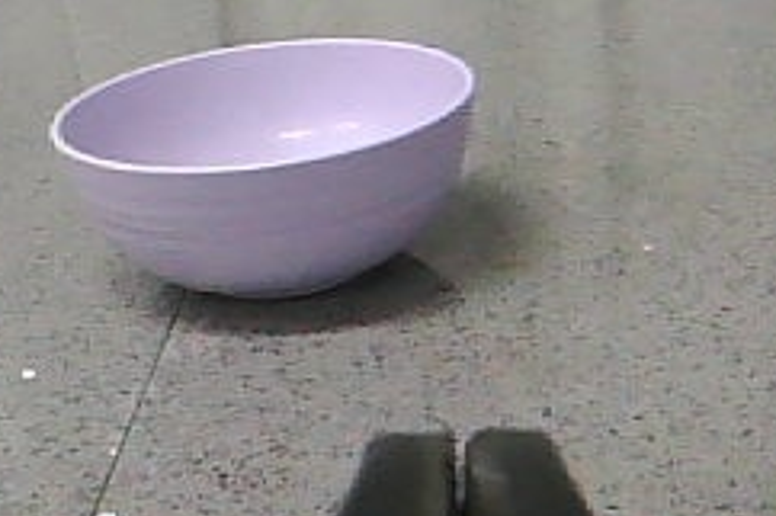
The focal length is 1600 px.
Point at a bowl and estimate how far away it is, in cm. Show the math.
Pixel: (267, 168)
Opposite edges: (68, 168), (460, 168)
Size in pixels = 460 - 68 = 392 px
Physical size ≈ 11.6 cm
Distance = focal length · physical size / size in pixels = 1600 · 11.6 / 392 = 47.3 cm
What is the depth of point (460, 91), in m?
0.509
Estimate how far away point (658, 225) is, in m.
0.528
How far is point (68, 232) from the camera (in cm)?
57.3
